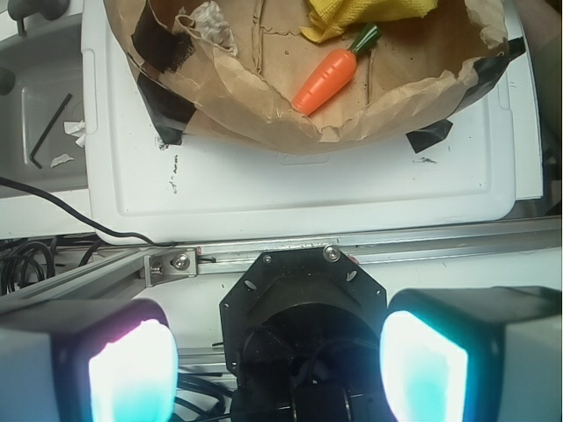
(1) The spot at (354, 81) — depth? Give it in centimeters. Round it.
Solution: 24
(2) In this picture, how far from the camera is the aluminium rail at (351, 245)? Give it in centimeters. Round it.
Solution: 25
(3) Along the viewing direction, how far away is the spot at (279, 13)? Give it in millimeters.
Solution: 238
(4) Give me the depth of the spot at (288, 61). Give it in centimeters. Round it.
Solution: 24
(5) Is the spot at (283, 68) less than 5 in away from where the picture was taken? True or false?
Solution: false
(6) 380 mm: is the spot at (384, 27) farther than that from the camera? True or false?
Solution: false
